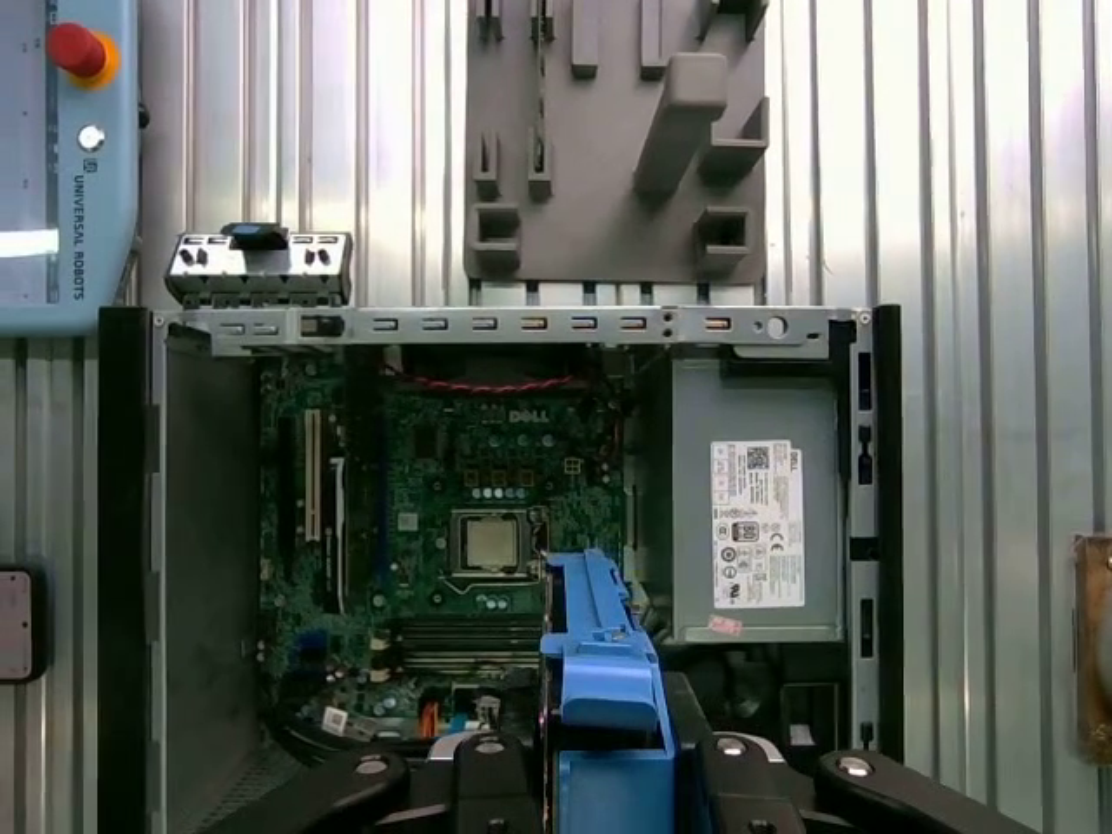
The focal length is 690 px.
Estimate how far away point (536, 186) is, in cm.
45.4
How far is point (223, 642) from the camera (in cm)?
39.5
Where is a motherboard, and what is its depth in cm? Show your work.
Location: (423, 496)
Edge pixels: (262, 544), (621, 546)
Span in the image = sqrt((621 - 262)^2 + (546 - 544)^2) = 359 px
True span: about 23.9 cm
Depth = focal length * true span / span in the image = 690 * 23.9 / 359 = 45.9 cm
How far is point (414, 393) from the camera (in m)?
0.46
